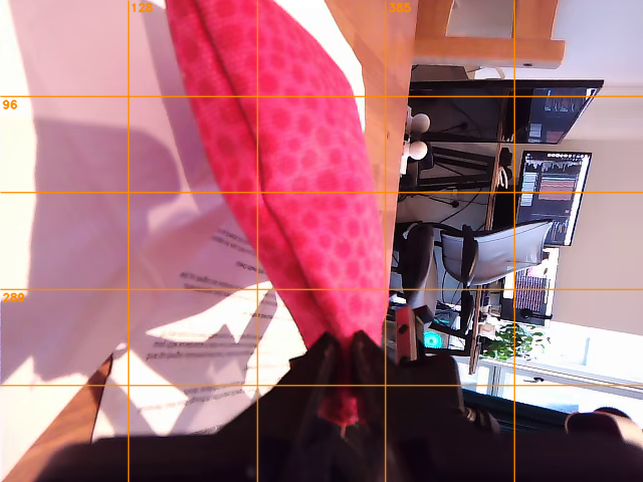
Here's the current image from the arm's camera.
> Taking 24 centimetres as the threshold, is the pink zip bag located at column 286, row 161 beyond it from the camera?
nope
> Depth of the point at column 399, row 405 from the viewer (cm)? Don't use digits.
nine centimetres
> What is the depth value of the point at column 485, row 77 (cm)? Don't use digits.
one hundred twenty-six centimetres
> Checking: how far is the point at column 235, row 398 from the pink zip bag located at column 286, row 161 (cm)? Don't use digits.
seventeen centimetres
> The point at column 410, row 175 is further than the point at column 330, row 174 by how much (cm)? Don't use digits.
two hundred sixty-nine centimetres
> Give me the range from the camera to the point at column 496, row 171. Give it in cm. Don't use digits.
two hundred ninety-one centimetres
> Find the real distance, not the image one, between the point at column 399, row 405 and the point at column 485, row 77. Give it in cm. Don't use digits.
one hundred thirty-four centimetres
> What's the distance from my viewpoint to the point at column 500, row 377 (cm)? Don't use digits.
three hundred sixty-six centimetres
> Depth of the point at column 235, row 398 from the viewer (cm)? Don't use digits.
twenty-five centimetres
